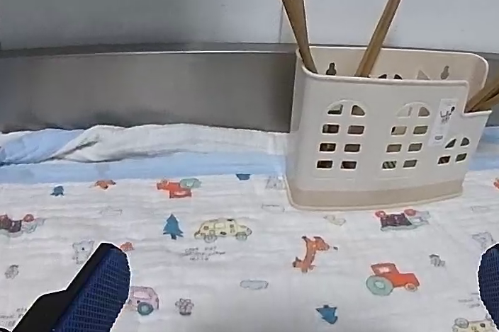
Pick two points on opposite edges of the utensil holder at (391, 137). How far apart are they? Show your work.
Physical span ~ 15.7 cm
Opposite edges: (386, 207), (390, 48)
Span in the image = sqrt((390 - 386)**2 + (207 - 48)**2) = 159 px
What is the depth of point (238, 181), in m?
0.443
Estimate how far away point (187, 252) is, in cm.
35.1
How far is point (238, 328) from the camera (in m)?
0.293
